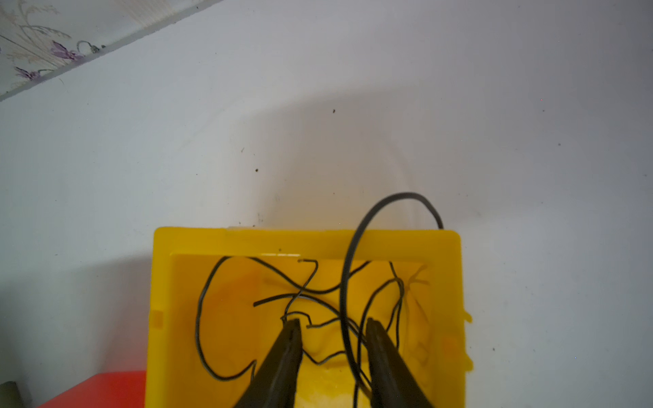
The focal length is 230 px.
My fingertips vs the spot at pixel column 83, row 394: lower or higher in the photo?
Higher.
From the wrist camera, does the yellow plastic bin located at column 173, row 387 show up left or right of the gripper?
Left.
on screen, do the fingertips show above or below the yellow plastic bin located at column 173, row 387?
Above.
